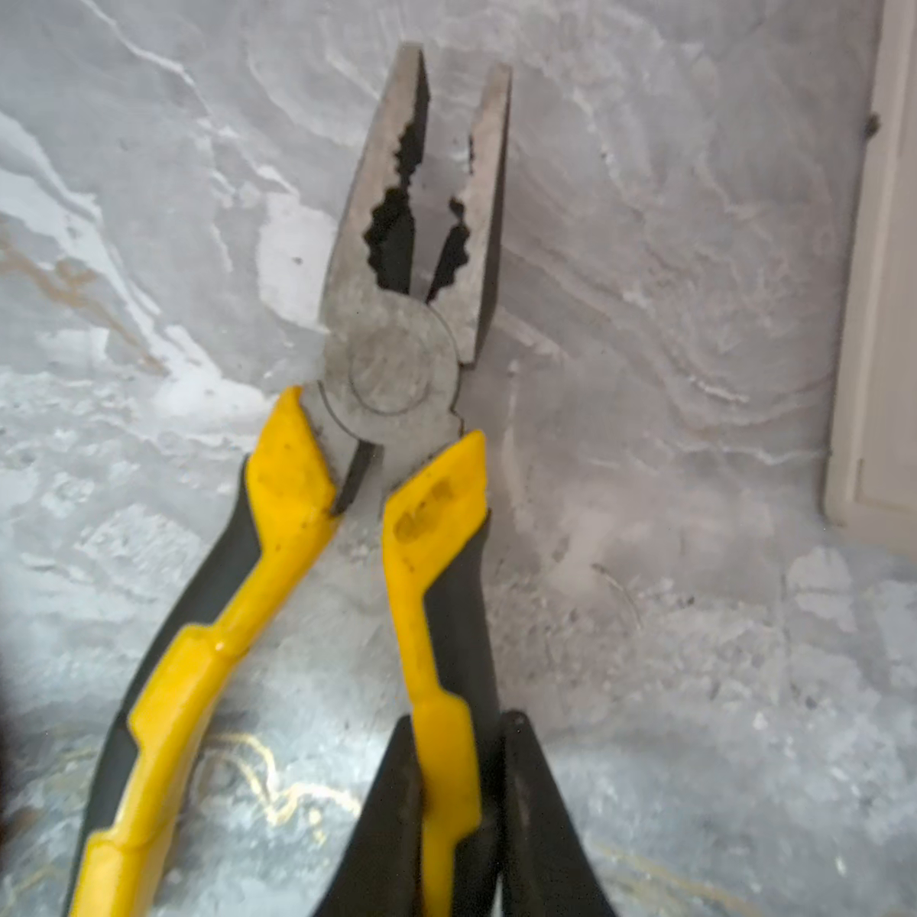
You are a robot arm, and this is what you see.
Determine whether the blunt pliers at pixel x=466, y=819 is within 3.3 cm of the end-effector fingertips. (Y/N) Y
